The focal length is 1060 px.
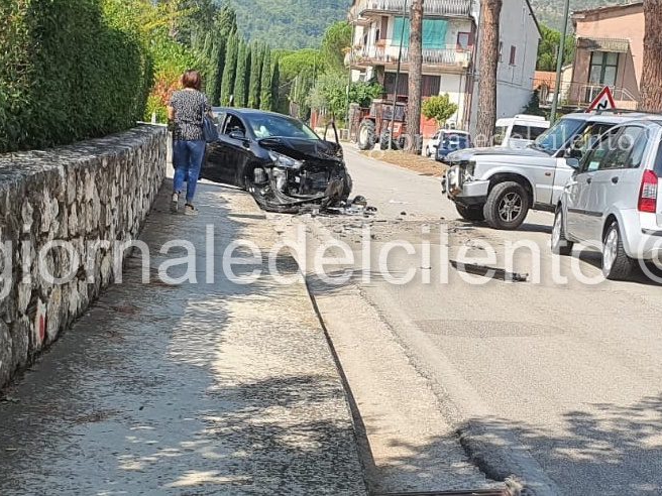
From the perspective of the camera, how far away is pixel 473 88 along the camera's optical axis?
2888 inches

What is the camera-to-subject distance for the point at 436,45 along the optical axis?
244ft

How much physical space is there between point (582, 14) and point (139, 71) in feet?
185

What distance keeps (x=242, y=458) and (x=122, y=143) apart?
5325 mm

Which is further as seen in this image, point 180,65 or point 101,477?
point 180,65

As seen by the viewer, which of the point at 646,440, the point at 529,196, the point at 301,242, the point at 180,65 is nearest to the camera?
the point at 646,440

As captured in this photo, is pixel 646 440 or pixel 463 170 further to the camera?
pixel 463 170

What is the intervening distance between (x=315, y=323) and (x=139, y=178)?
370 centimetres

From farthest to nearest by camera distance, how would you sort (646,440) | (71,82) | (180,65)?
(180,65) > (71,82) > (646,440)

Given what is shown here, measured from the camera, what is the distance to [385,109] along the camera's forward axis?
68725mm

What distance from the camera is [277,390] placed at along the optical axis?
6.00 metres

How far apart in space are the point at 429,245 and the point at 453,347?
6.09 metres

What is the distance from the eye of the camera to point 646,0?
2293 centimetres

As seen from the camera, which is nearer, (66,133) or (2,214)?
(2,214)

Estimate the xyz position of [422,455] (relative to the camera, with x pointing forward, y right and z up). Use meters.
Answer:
(5.47, 0.47, -1.07)

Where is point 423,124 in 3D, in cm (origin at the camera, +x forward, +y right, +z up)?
(7294, 638, 854)

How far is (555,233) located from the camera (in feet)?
46.4

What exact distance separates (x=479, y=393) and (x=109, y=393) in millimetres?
2342

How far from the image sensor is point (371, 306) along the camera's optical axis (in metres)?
9.43

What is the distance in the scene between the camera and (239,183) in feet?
58.0

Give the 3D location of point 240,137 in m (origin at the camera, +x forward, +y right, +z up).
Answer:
(17.64, -1.51, 1.85)

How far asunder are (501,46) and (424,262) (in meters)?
63.9

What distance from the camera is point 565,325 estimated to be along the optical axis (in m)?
8.93
